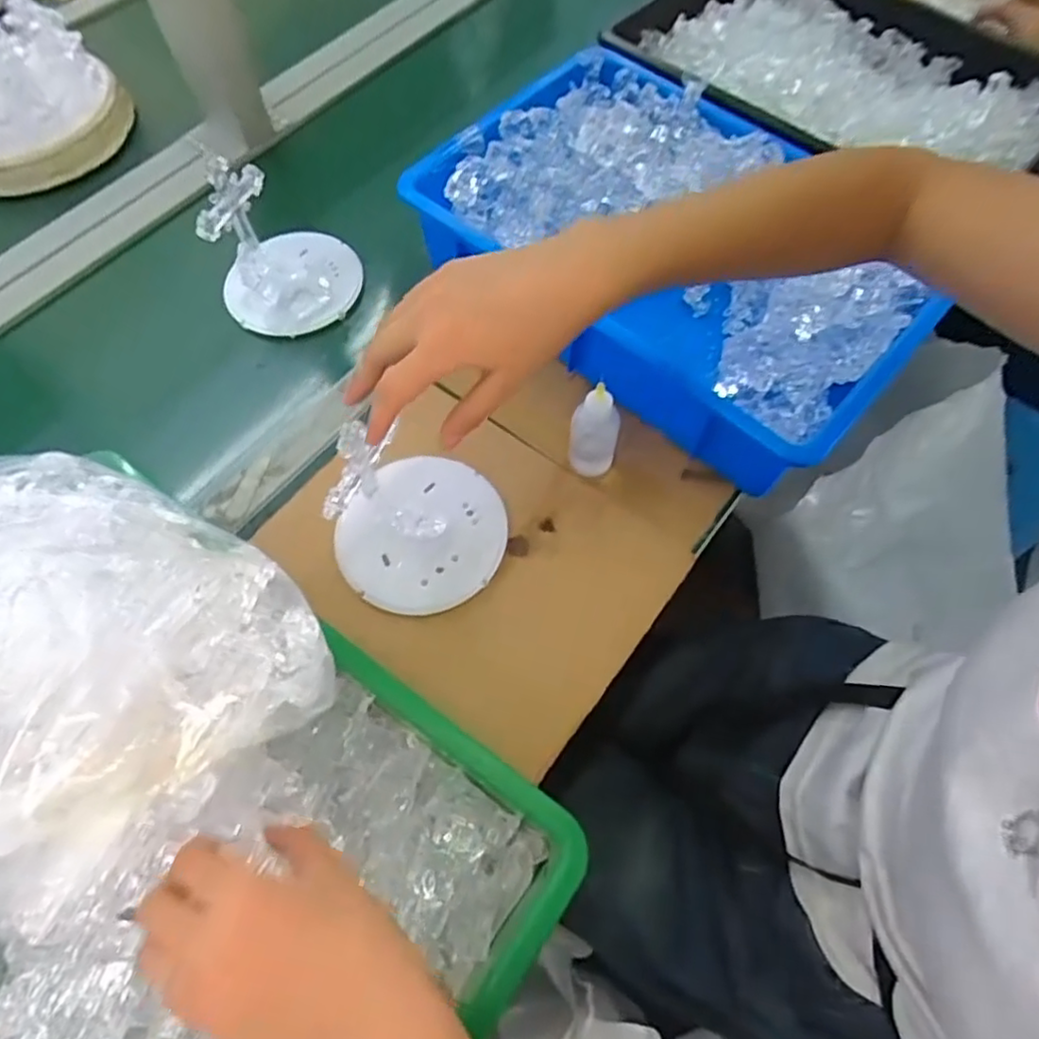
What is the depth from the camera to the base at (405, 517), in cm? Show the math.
Edge pixels: (395, 423), (395, 615)
Real size across the view ≈ 14.3 cm
Size in the image = 615 − 423 = 192 px
Focal length ≈ 650 px
Distance from the camera = focal length × real size / size in the image = 650 × 14.3 / 192 = 48.4 cm
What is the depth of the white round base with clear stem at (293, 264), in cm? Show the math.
Edge pixels: (196, 147), (361, 290)
Real size across the view ≈ 19.9 cm
Size in the image = √((361 − 196)² + (290 − 147)²) = 218 px
Distance from the camera = focal length × real size / size in the image = 650 × 19.9 / 218 = 59.3 cm
